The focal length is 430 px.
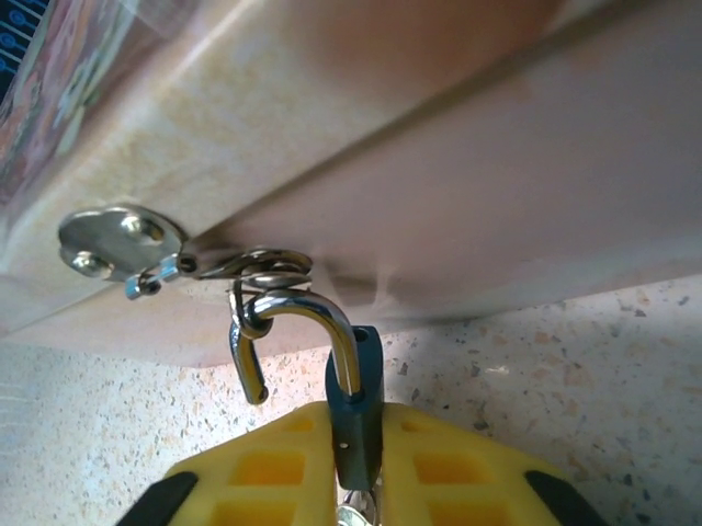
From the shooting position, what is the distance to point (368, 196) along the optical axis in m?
0.053

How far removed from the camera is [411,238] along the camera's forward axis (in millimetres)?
64

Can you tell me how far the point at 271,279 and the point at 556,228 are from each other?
0.144ft

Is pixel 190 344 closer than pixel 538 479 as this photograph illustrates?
No

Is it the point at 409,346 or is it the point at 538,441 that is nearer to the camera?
the point at 538,441

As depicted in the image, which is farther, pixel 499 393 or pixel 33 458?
pixel 33 458

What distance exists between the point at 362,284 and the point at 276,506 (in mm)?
40

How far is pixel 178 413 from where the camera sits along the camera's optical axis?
17.7 cm

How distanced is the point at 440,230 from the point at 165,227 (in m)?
0.038

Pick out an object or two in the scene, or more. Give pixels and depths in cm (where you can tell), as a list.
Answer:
- tin (439, 164): 4.8 cm
- shackle (296, 309): 7.0 cm
- key (357, 512)

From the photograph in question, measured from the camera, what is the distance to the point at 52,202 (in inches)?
2.17

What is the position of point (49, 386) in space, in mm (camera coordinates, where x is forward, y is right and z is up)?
(302, -215, -85)

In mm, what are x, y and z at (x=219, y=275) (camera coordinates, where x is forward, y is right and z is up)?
(68, -21, -1)

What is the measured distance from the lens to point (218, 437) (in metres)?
0.154

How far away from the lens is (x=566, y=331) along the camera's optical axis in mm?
88

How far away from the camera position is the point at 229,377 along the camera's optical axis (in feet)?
0.527

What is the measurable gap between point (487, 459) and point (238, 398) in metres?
0.107

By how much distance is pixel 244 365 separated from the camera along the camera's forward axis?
0.075m
